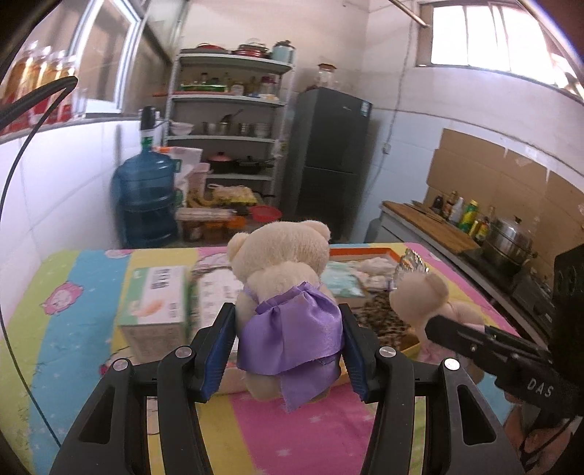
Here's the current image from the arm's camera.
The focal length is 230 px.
The point at x=104, y=306 sits 0.229 metres from the camera.
Going straight from the point at x=342, y=136 to the purple dress at x=288, y=292 covers 2.006 metres.
The point at x=104, y=306 lies at a distance from the point at x=297, y=71 of about 2.468 metres.
